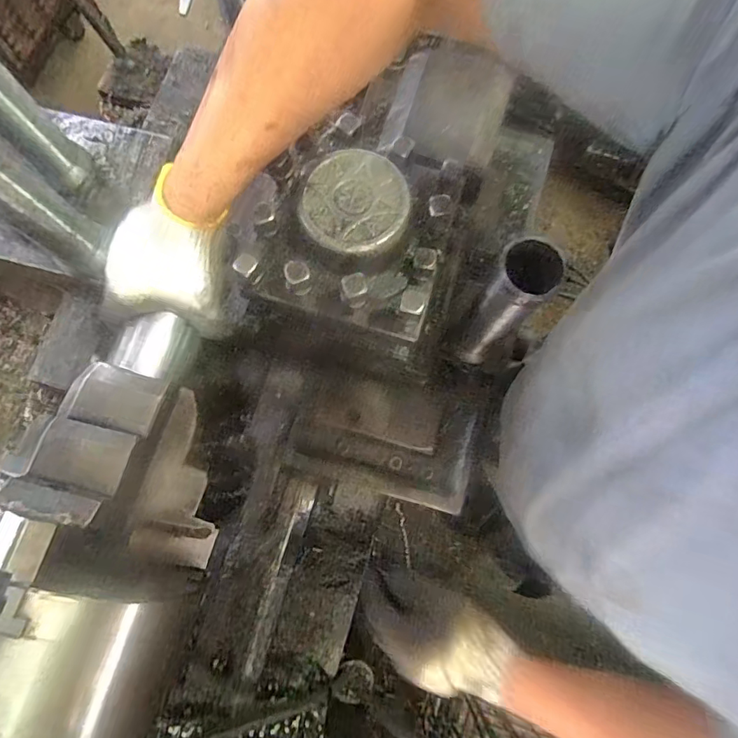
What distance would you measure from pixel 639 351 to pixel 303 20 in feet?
0.849

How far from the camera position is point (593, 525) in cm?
32.0

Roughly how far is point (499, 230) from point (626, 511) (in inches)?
15.42

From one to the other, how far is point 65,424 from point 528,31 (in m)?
0.371

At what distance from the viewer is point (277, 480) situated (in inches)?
21.90

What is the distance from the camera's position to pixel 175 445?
40.7 cm

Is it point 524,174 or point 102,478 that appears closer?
point 102,478

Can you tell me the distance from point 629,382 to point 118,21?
6.528 feet

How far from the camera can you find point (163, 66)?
24.50 inches

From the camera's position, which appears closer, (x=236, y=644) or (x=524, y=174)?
(x=236, y=644)

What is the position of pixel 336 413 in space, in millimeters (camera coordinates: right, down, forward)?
(-37, 49, 545)

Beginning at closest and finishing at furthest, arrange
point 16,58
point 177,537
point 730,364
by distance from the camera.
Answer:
1. point 730,364
2. point 177,537
3. point 16,58

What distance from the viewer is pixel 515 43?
0.789 ft

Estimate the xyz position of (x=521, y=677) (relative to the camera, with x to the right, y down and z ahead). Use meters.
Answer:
(0.127, 0.256, 0.406)

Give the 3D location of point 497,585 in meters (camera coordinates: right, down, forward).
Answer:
(0.183, 0.308, 0.693)

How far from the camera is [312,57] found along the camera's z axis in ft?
0.913

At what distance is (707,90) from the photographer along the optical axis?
19.9 centimetres

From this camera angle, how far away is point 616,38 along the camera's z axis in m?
0.216

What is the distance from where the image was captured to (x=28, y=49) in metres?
1.306

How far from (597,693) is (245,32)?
54.0 cm

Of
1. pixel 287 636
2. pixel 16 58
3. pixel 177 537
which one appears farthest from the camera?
pixel 16 58

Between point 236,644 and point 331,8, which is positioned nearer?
point 331,8

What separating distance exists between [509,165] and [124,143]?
0.454 metres
